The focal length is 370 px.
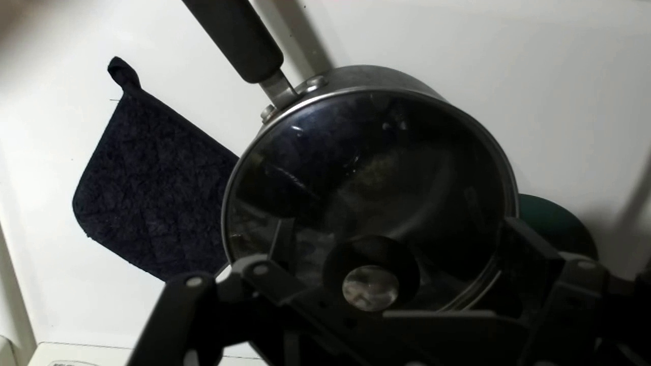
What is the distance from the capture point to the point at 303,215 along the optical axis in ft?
0.786

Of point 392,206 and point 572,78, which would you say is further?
point 572,78

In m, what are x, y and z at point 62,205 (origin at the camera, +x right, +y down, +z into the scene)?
(-0.262, 0.021, 0.370)

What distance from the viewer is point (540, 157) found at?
13.81 inches

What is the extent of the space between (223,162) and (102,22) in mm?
146

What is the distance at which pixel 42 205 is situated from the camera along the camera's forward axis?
14.61 inches

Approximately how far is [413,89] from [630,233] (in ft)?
1.092

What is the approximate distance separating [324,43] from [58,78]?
22.8 cm

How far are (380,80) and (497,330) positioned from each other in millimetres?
170

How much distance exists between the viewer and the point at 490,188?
23.4 centimetres

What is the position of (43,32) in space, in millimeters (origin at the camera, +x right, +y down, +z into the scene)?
(-231, -125, 304)

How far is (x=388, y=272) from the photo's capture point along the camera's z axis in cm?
19.6

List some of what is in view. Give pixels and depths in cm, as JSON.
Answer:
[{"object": "knob", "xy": [370, 287], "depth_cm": 19.8}]

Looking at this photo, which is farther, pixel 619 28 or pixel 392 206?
pixel 619 28

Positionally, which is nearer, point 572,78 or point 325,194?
point 325,194

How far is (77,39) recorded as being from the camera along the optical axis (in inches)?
12.06

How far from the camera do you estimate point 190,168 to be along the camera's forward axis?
1.125ft

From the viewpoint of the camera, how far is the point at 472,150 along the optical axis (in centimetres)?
22.0
